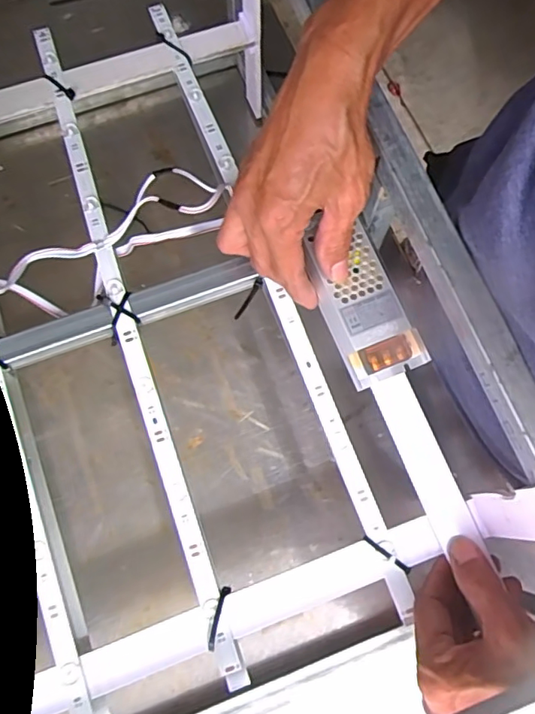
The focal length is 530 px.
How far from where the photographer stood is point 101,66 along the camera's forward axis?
459mm

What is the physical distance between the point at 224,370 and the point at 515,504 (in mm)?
277

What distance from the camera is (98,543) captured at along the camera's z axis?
1.465 ft

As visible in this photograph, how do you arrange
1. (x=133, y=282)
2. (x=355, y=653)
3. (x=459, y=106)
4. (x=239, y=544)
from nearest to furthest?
(x=355, y=653)
(x=239, y=544)
(x=133, y=282)
(x=459, y=106)

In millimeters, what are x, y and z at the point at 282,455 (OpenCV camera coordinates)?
(13, 87, 471)

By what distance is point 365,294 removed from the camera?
1.190 ft

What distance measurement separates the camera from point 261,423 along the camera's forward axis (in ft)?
1.57

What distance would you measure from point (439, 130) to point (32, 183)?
123.8 centimetres

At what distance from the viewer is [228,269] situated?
1.287 feet

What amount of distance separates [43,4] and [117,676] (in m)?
0.68

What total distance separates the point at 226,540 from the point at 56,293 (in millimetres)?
282

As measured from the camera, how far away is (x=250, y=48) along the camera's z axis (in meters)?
0.47

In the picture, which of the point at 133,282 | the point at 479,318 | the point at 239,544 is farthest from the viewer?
the point at 133,282

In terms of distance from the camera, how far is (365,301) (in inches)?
14.25

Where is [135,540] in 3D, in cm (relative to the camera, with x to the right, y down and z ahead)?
(-11.1, 15.4, 44.7)

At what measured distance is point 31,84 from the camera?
1.478 ft

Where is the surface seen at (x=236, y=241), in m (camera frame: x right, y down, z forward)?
(-0.021, -0.078, 0.358)

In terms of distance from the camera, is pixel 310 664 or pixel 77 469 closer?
pixel 310 664

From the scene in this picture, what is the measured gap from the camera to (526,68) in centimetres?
141.8

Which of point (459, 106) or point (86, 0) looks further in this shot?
point (459, 106)

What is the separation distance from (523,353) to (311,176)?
0.487 feet

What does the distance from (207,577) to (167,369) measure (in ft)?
0.67

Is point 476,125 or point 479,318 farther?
point 476,125
